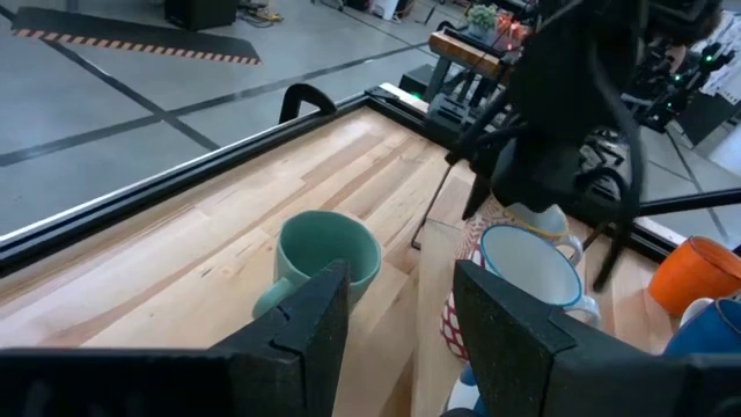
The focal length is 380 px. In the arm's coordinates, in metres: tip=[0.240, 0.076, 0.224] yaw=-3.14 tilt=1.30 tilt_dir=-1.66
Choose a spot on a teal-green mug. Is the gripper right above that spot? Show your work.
Teal-green mug: at (322, 236)
Spot straight below the gripper: below the image
Gap right in the image ≈ -0.013 m
Gap up in the image ≈ 0.196 m
Image right, in the arm's axes = (cos(yaw), sin(yaw)) = (cos(-3.14), sin(-3.14)) = (-1.000, -0.002)
Image up, in the arm's axes = (-sin(yaw), cos(yaw)) = (0.002, -1.000)
Move = gap right · image right + gap up · image up = -0.013 · (-1.000, -0.002) + 0.196 · (0.002, -1.000) = (0.013, -0.196) m
Goal = tip + move = (0.240, 0.076) + (0.013, -0.196) = (0.253, -0.120) m
Distance to move = √(0.013² + (-0.196)²) = 0.196 m
Lined up (within 0.02 m)? 0.196 ≥ 0.02, so no
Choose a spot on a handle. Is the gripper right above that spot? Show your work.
Handle: at (585, 306)
Spot straight below the gripper: below the image
Gap right in the image ≈ 0.188 m
Gap up in the image ≈ 0.110 m
Image right, in the arm's axes = (cos(yaw), sin(yaw)) = (cos(-3.14), sin(-3.14)) = (-1.000, -0.002)
Image up, in the arm's axes = (-sin(yaw), cos(yaw)) = (0.002, -1.000)
Move = gap right · image right + gap up · image up = 0.188 · (-1.000, -0.002) + 0.110 · (0.002, -1.000) = (-0.188, -0.110) m
Goal = tip + move = (0.240, 0.076) + (-0.188, -0.110) = (0.052, -0.034) m
Distance to move = √((-0.188)² + (-0.110)²) = 0.218 m
Lined up (within 0.02 m)? 0.218 ≥ 0.02, so no
